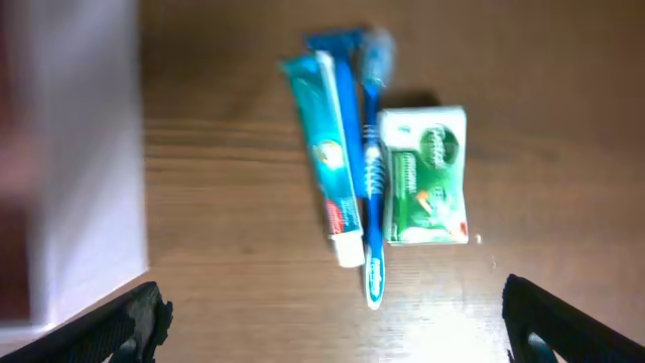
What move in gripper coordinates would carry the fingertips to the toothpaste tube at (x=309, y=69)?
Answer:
0.3in to the left, then 1.9in up, then 6.5in forward
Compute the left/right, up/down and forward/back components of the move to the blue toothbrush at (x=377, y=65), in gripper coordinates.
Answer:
1.5in to the right, then 2.0in up, then 6.2in forward
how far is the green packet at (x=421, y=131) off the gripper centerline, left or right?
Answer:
2.5in to the right
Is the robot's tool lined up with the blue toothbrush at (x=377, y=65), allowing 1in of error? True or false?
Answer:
false
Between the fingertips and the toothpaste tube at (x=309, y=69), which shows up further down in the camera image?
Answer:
the fingertips
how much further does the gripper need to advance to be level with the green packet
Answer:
5.2in
